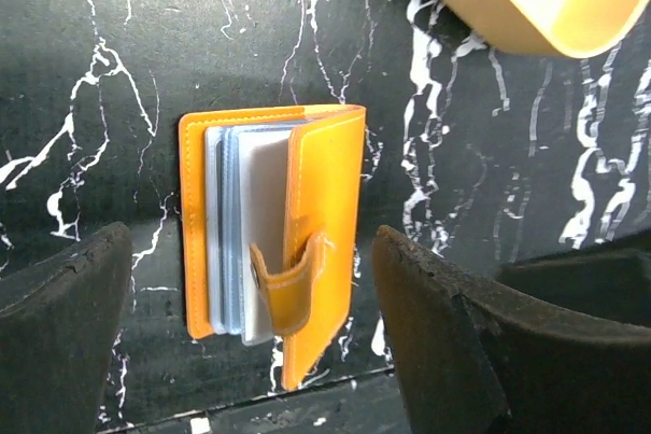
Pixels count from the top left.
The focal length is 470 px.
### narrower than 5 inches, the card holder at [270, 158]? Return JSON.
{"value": true}

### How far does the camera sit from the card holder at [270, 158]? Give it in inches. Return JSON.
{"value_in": 7.1}

